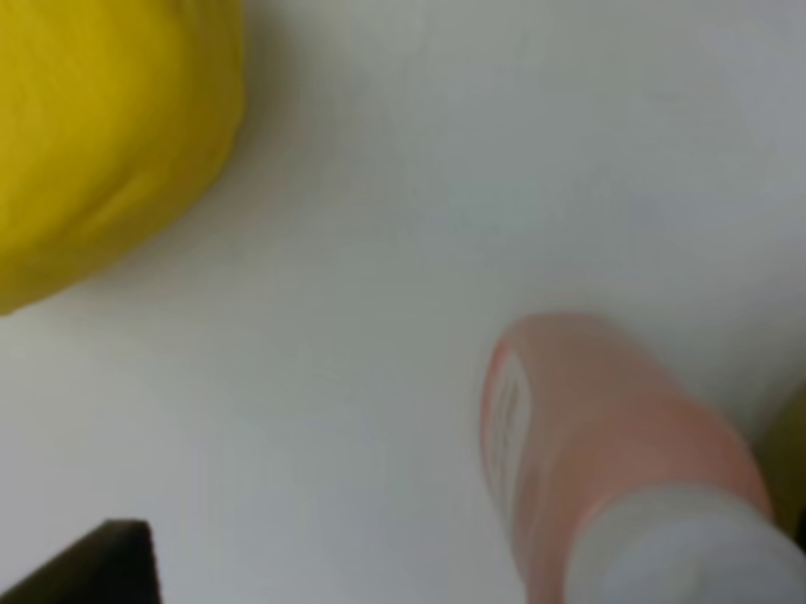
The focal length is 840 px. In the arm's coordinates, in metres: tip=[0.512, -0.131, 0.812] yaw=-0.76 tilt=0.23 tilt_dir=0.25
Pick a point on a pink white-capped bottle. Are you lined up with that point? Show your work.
Pink white-capped bottle: at (617, 491)
Spot straight below the gripper: (423, 400)
Error right in the picture ≈ 0.017 m
Error up in the picture ≈ 0.012 m (measured in the arm's xy plane; from this camera angle, the point appears below the landing spot)
Picture right, in the arm's axes = (cos(yaw), sin(yaw)) = (cos(-0.76), sin(-0.76)) = (0.725, -0.689)
Picture up, in the arm's axes = (-sin(yaw), cos(yaw)) = (0.689, 0.725)
Move = error right × picture right + error up × picture up = 0.017 × (0.725, -0.689) + 0.012 × (0.689, 0.725) = (0.021, -0.003) m
New position = tip + move = (0.512, -0.131) + (0.021, -0.003) = (0.533, -0.134) m
Length of the move = √(0.021² + (-0.003)²) = 0.021 m
Lined up (within 0.02 m)? 0.021 ≥ 0.02, so no
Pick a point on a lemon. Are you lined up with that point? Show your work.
Lemon: at (98, 126)
Spot straight below the gripper: (423, 400)
Error right in the picture ≈ -0.054 m
Error up in the picture ≈ 0.061 m
Picture right, in the arm's axes = (cos(yaw), sin(yaw)) = (cos(-0.76), sin(-0.76)) = (0.725, -0.689)
Picture up, in the arm's axes = (-sin(yaw), cos(yaw)) = (0.689, 0.725)
Move = error right × picture right + error up × picture up = -0.054 × (0.725, -0.689) + 0.061 × (0.689, 0.725) = (0.003, 0.081) m
New position = tip + move = (0.512, -0.131) + (0.003, 0.081) = (0.515, -0.050) m
Length of the move = √(0.003² + 0.081²) = 0.081 m
Lined up (within 0.02 m)? 0.081 ≥ 0.02, so no
